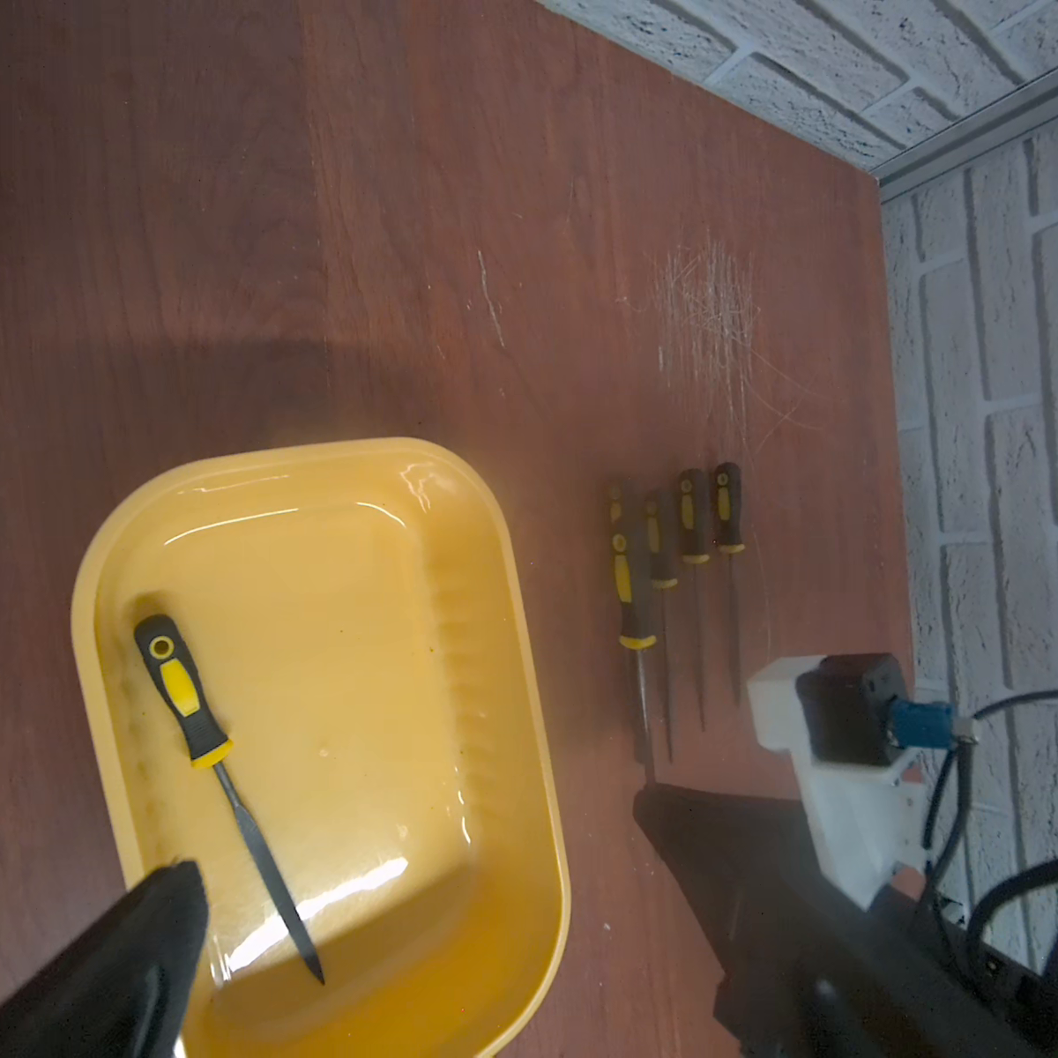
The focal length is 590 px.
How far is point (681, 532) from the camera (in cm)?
42.1
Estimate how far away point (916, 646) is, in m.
0.653
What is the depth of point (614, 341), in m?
0.398
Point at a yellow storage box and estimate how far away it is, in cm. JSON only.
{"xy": [366, 687], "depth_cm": 29.4}
